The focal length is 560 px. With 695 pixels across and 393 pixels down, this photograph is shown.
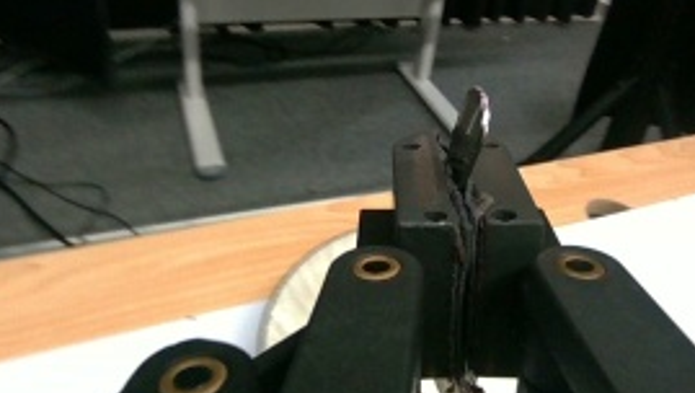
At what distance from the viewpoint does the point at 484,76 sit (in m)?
2.01

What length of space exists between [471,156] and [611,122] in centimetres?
162.8

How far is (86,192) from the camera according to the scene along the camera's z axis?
4.381 ft

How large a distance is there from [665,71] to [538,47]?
97.6cm

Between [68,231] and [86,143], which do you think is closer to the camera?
[68,231]

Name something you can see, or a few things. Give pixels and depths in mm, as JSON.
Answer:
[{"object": "pale saucer", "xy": [298, 298], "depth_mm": 309}, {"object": "spoon", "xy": [471, 127], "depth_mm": 101}, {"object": "wooden strip", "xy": [104, 277], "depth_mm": 369}]

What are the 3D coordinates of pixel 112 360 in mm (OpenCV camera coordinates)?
(-120, 84, 304)

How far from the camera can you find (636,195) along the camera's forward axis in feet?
1.62

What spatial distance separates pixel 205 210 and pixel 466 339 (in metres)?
1.28

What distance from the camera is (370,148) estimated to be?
5.188 ft

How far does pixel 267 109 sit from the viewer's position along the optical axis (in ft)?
5.53

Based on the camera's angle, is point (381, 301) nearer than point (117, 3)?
Yes

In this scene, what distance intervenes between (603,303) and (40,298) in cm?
36.1

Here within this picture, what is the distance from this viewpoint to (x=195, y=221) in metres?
1.30

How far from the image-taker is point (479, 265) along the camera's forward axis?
0.08 meters

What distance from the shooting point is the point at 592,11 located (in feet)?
8.34

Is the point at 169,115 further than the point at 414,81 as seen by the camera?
No

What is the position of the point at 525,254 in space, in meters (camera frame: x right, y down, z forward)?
(0.026, 0.009, 0.081)
